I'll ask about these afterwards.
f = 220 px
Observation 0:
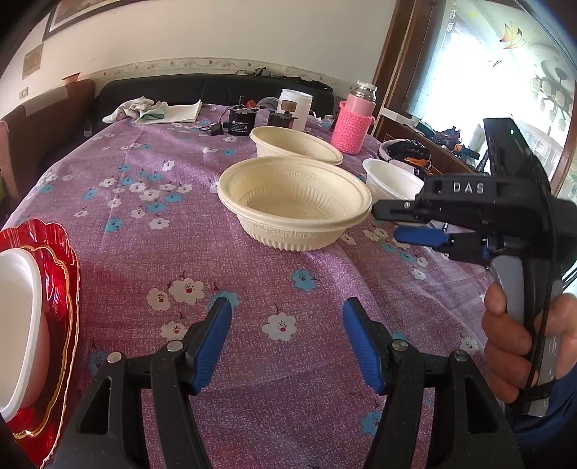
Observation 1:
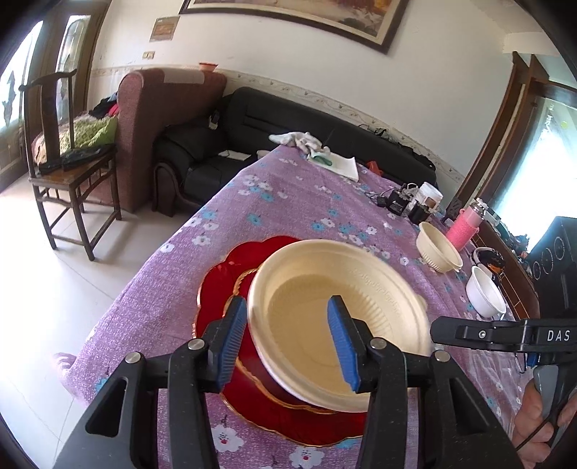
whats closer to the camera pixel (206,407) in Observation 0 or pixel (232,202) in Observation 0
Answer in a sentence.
That would be pixel (206,407) in Observation 0.

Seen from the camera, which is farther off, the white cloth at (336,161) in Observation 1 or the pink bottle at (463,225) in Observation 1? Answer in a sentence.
The white cloth is the farther one.

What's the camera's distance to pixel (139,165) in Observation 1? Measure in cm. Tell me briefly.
Roughly 104.3 cm from the viewpoint.

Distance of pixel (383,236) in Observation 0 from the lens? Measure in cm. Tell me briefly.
26.7 cm.

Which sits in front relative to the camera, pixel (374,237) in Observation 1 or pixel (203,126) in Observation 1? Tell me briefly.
Pixel (374,237) in Observation 1, I think.

